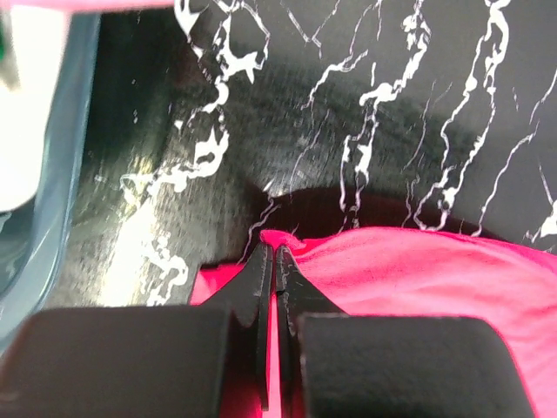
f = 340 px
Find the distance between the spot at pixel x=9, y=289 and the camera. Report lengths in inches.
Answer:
4.5in.
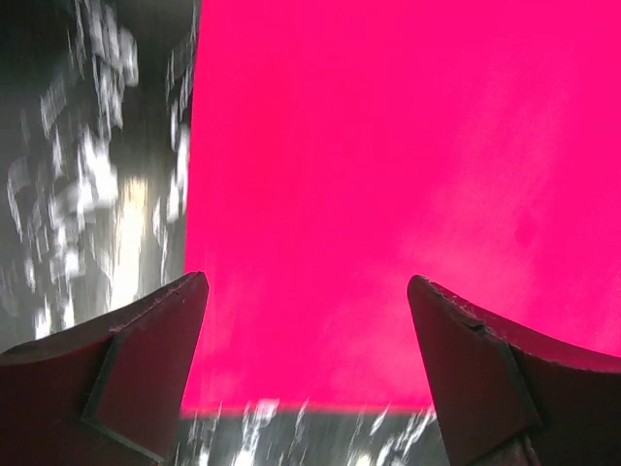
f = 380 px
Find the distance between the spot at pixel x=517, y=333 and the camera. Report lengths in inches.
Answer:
3.5in.
